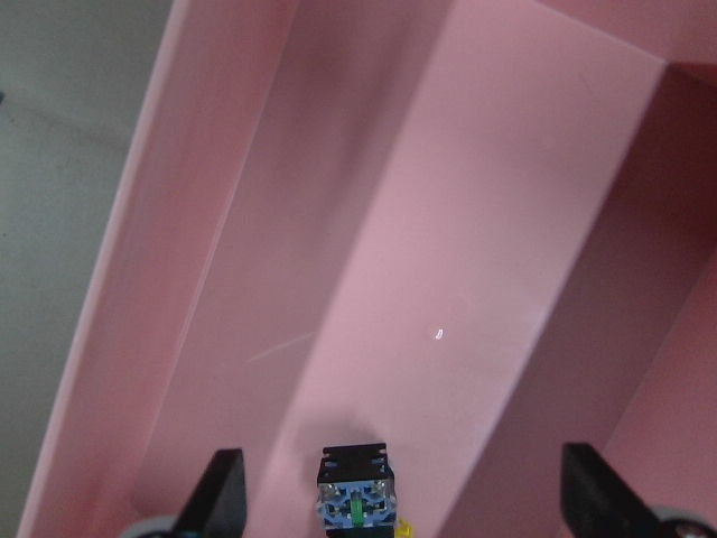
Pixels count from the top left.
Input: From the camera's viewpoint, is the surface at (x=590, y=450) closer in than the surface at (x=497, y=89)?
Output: Yes
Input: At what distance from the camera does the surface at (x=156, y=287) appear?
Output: 185 millimeters
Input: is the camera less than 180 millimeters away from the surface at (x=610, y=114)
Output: No
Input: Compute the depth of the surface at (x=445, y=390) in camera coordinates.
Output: 258 millimeters
